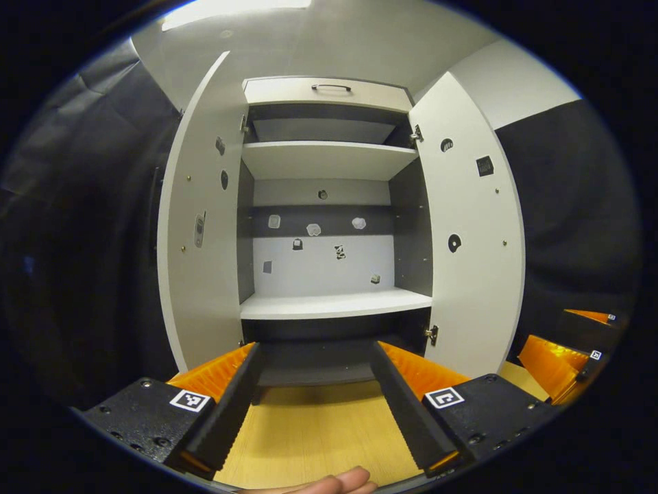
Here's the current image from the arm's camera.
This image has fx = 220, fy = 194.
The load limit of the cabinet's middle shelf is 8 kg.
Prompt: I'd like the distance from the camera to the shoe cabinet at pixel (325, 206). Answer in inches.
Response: Estimated at 29.6 inches.

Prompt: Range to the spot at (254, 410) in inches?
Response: Approximately 16.3 inches.

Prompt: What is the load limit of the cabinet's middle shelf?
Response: 8 kg

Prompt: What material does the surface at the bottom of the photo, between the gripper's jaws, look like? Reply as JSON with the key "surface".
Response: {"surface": "light wood"}

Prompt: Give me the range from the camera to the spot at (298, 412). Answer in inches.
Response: Its depth is about 17.0 inches.

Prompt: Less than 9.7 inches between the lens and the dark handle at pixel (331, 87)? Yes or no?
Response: no

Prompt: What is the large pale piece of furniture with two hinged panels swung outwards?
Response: It is a cabinet with shelves inside and a drawer at the top.

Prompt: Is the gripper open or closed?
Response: The gripper is open, with a wide gap between its two jaws.

